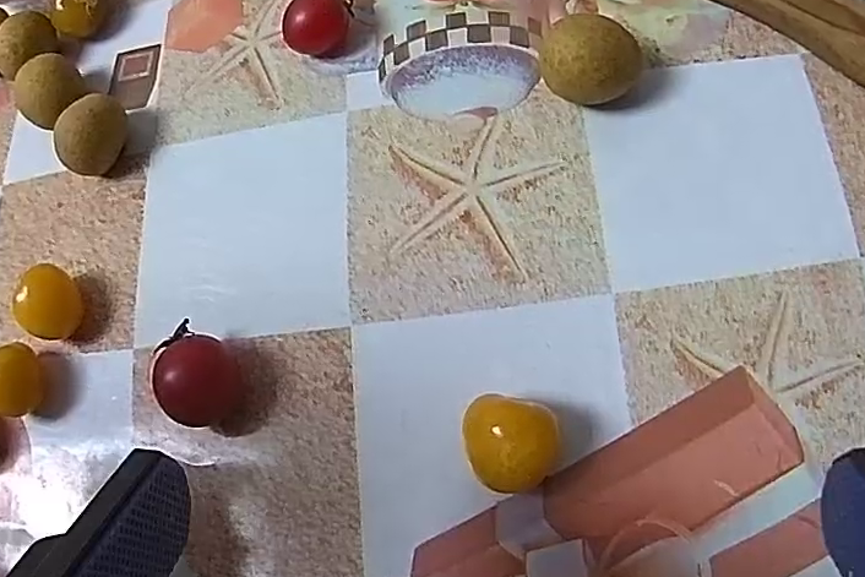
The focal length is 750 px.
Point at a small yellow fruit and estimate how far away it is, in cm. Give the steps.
Pixel: (510, 436)
Opposite edges: (463, 443), (559, 443)
Apparent size = 559 - 463 = 96 px
True size: about 2.1 cm
Depth = focal length * true size / apparent size = 750 * 2.1 / 96 = 16.4 cm
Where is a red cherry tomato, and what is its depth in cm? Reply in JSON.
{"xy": [320, 11], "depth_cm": 20.9}
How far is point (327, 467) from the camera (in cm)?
17.7
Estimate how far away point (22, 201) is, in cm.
21.8
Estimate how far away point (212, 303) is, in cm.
19.6
